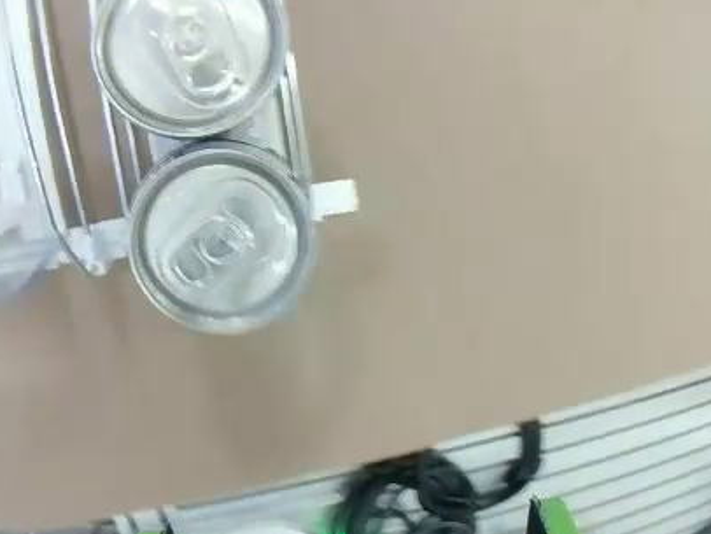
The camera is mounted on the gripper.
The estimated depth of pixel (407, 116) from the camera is 0.331 m.
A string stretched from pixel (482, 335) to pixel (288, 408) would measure 0.124 m.
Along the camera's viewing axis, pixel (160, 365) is 0.339 m out.
